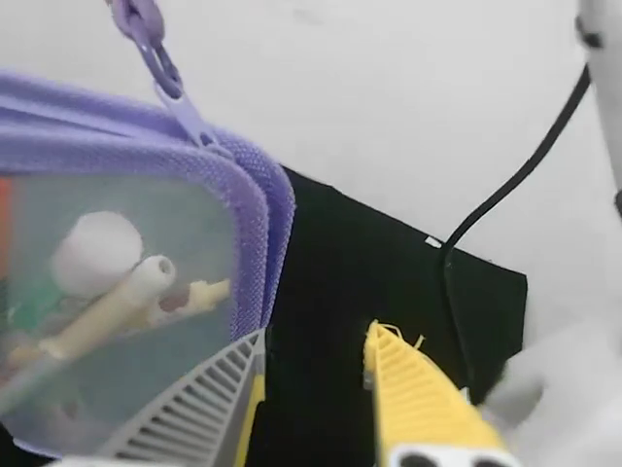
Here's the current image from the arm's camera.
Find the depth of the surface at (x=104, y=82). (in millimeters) 812 millimeters
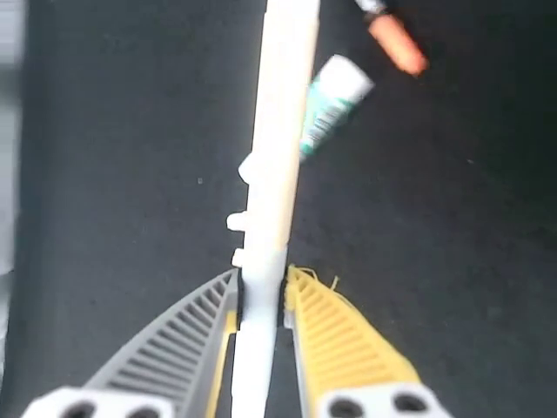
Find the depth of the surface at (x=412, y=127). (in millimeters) 206 millimeters
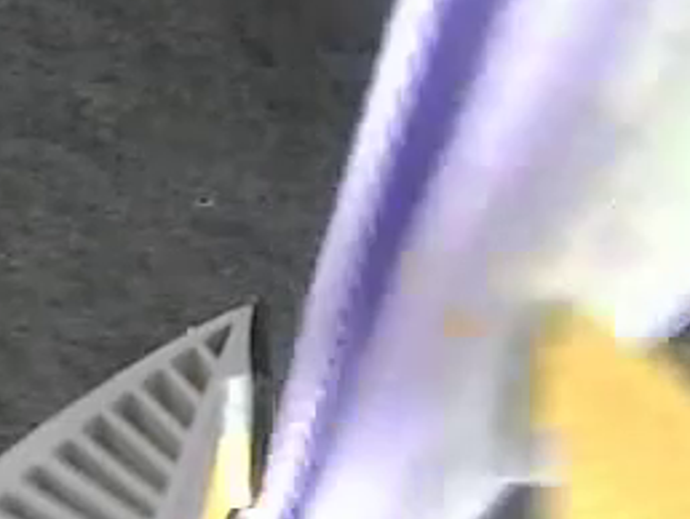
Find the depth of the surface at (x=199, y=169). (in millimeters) 252 millimeters
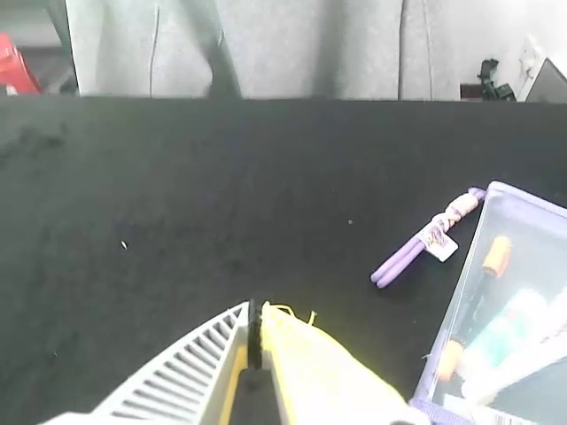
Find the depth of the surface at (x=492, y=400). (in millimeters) 259 millimeters
